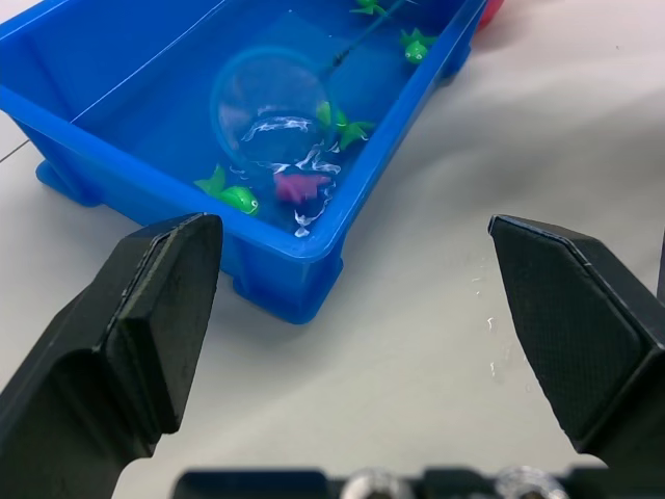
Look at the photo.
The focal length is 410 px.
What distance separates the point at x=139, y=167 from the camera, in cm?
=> 16.0 cm
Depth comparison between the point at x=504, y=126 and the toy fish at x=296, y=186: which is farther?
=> the point at x=504, y=126
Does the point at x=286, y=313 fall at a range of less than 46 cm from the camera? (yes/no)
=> yes
